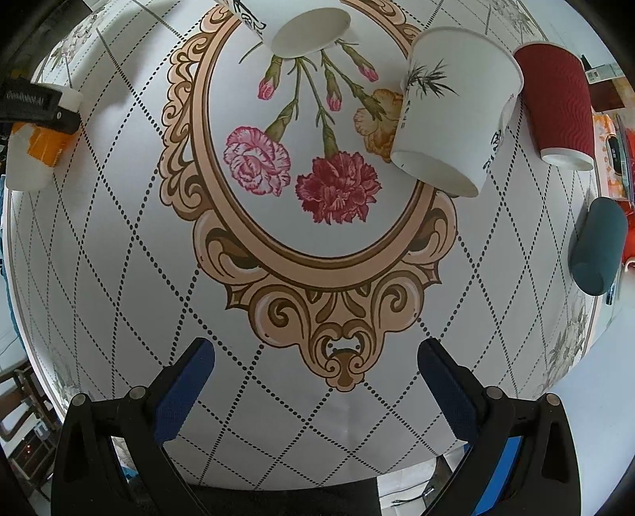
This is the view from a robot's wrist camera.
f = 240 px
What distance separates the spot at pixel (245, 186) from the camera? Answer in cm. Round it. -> approximately 15 cm
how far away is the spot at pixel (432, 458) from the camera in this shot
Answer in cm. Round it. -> approximately 22 cm
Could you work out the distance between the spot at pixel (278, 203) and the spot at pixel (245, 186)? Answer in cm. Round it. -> approximately 3 cm
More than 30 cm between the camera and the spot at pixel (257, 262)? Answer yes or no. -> no
